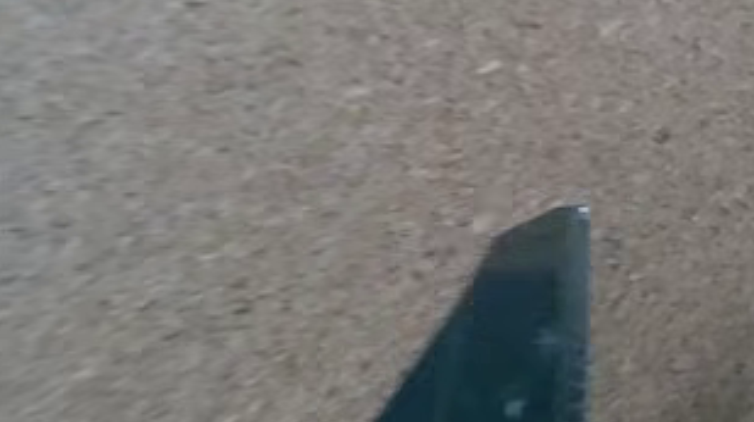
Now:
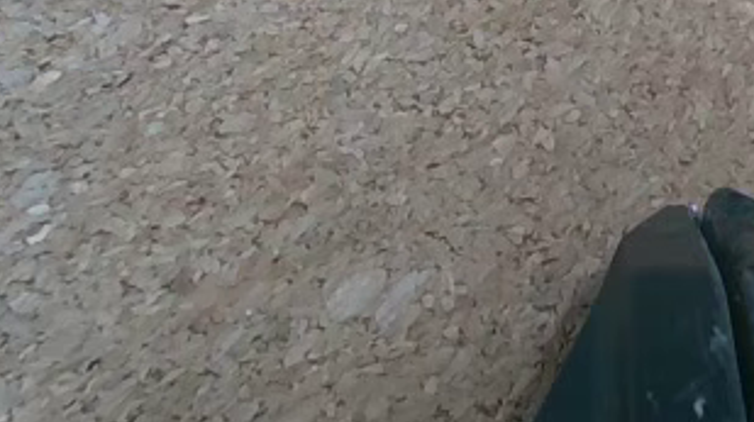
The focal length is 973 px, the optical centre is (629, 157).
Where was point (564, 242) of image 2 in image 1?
out of view
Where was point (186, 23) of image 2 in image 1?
[625, 278]
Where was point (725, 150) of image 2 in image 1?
out of view
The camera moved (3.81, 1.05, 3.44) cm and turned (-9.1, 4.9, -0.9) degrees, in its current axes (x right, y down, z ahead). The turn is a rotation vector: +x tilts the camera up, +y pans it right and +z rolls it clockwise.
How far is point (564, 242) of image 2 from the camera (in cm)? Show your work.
Match in image 1: out of view, so can't triangulate
Estimated depth ≈ 10.4 cm
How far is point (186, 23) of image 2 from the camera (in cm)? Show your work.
Match in image 1: (625, 278)
Lens distortion: small
With the camera's turn undone = (625, 278) rotated by (9.1, -4.9, 0.9) degrees = (541, 122)
Parallax in x = 541 - 186 = 355 px
Pixels from centre = 541 - 629 = -88 px
Depth = (focal length × move right - pixels from centre × move ahead) / parallax = (973 × 3.81 - (-88) × 3.44) / 355 = (3707.13 - (-302.72)) / 355 = 4009.85 / 355 = 11.3 cm
